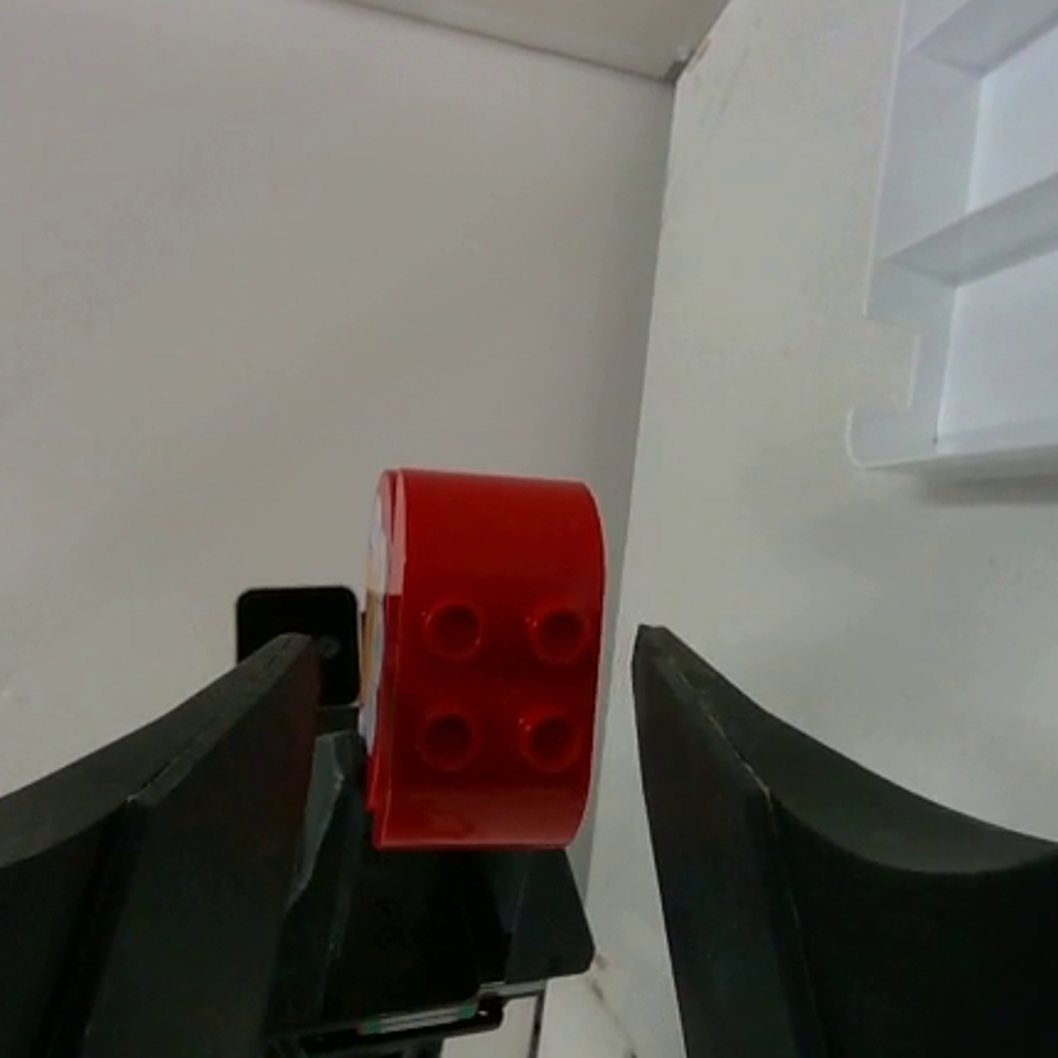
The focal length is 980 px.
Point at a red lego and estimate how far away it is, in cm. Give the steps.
Location: (485, 564)
Edge pixels: (469, 848), (493, 477)
Apparent size = sqrt((493 - 469)^2 + (848 - 477)^2) = 372 px
Real size ≈ 6.1 cm
Distance = focal length * real size / apparent size = 980 * 6.1 / 372 = 16.1 cm
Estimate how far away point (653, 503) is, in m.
0.684
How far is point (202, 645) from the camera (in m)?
0.735
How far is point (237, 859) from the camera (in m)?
0.103
